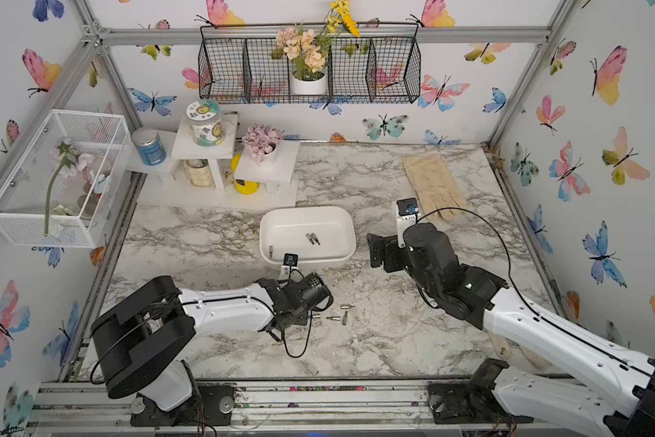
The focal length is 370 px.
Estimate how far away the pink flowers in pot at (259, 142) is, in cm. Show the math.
Edge pixels: (242, 137), (276, 148)
Physical size ≈ 8.8 cm
Apparent size = √((276 − 242)² + (148 − 137)²) = 36 px
Depth = focal length × physical size ÷ apparent size = 370 × 8.8 ÷ 36 = 90.4 cm
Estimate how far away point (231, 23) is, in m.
0.958
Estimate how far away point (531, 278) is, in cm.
93.8
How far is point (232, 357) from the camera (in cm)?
81.5
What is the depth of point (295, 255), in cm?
82.2
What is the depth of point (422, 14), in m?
0.942
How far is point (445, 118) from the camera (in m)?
1.171
